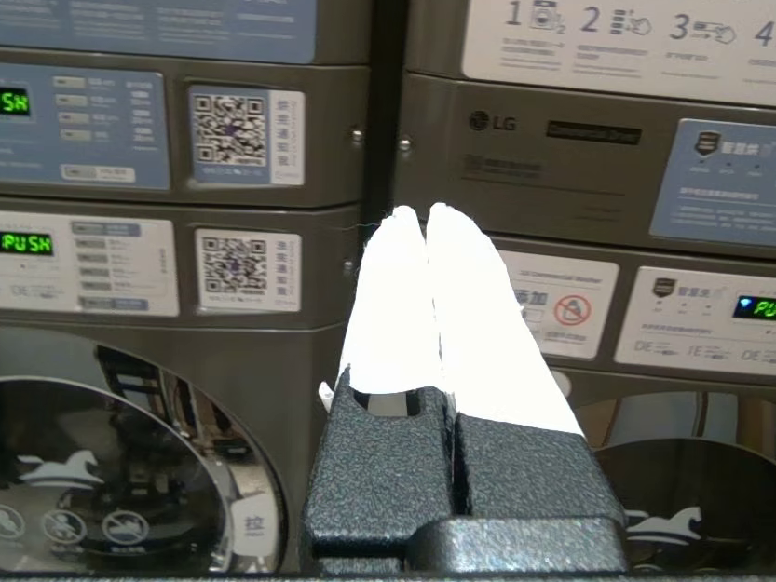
the QR code sticker at column 228, row 115 grip opening (centimeters): 6.3
the QR-code sticker at column 249, row 262 est. width (centimeters): 9.8
the QR-code sticker at column 249, row 262 depth from viewpoint (centimeters): 59.6
3D dist the QR-code sticker at column 249, row 262 to the QR code sticker at column 228, row 115 (centimeters): 14.3
